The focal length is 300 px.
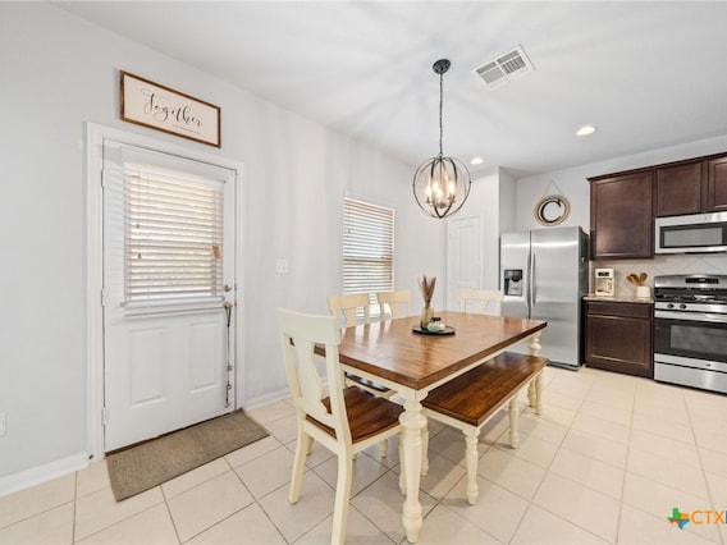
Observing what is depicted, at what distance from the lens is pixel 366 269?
3701 mm

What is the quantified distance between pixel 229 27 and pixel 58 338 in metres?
2.19

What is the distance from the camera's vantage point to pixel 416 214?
14.2 ft

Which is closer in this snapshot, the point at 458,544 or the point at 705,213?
the point at 458,544

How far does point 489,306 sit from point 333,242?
6.83ft

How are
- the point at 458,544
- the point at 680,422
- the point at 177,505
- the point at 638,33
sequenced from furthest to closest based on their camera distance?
the point at 680,422 > the point at 638,33 > the point at 177,505 > the point at 458,544

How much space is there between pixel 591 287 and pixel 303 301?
3982mm

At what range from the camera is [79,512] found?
1524 mm

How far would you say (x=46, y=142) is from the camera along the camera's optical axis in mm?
1774

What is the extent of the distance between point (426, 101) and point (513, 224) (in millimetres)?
2834

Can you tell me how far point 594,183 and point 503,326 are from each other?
2.95 metres

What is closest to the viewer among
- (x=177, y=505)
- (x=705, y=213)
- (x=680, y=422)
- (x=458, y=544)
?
(x=458, y=544)

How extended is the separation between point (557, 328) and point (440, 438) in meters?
2.50

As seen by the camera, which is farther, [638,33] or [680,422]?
[680,422]

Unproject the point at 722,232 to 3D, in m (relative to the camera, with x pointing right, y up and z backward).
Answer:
(3.72, 0.41, -3.04)

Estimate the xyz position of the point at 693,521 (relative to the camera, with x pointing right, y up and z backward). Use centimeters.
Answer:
(161, -121, -143)

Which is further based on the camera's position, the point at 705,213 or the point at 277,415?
the point at 705,213

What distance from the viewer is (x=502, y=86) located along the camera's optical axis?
7.98ft

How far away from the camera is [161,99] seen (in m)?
2.16

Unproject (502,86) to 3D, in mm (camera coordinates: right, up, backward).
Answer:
(1140, 1524, -2433)

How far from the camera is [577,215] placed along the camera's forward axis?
4.20 metres

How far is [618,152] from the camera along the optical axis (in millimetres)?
3695

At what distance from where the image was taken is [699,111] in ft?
9.00
